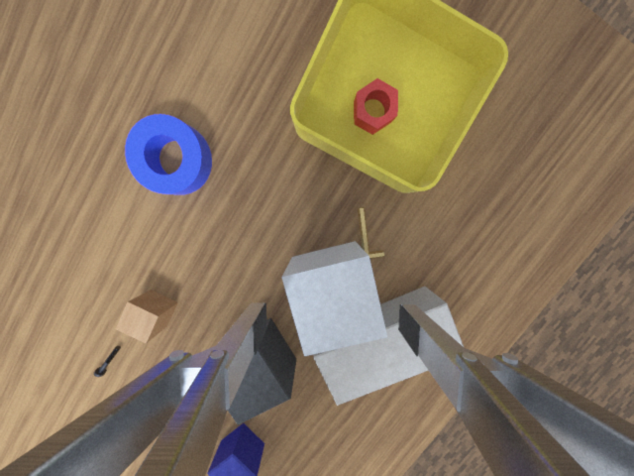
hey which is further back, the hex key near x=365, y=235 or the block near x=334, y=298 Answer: hex key
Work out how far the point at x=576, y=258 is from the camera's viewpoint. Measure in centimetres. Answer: 21.7
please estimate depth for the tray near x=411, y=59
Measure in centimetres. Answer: 19.2
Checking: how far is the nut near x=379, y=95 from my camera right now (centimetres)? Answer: 18.8
